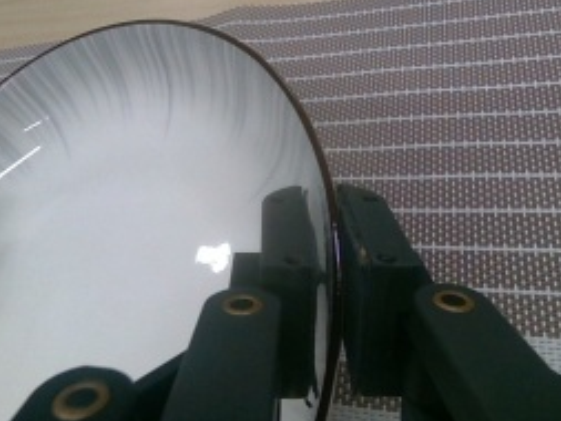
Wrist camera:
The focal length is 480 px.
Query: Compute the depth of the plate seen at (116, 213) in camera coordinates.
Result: 7.3 in
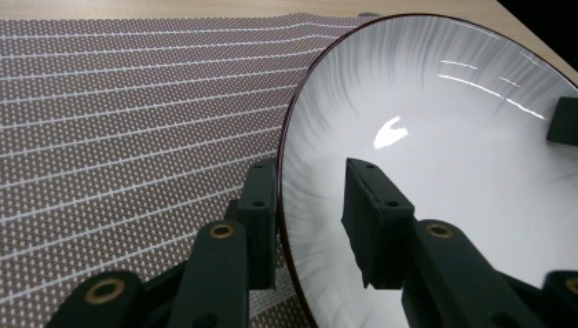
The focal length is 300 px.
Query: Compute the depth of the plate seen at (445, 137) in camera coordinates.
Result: 6.8 in
